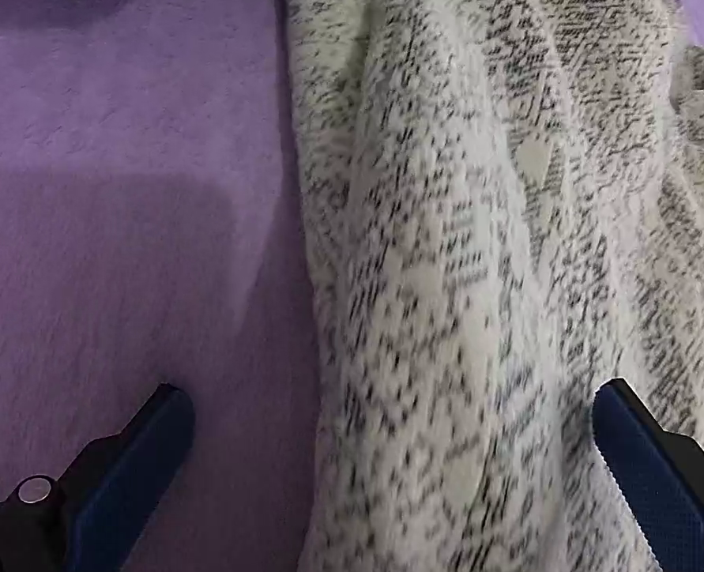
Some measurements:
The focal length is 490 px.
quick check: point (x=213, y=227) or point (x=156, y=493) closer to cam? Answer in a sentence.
Between point (x=156, y=493) and point (x=213, y=227), the nearer to the camera turns out to be point (x=156, y=493).

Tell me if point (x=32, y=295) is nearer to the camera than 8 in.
yep

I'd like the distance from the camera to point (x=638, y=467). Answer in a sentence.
From where the picture was taken, point (x=638, y=467) is about 3.2 in away.

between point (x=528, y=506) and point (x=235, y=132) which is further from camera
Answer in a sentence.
Of point (x=528, y=506) and point (x=235, y=132), the one sitting further away is point (x=235, y=132).

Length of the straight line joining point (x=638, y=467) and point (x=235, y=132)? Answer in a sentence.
The vector from point (x=638, y=467) to point (x=235, y=132) has a length of 4.9 in.

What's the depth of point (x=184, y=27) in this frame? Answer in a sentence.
The camera is separated from point (x=184, y=27) by 4.7 in.

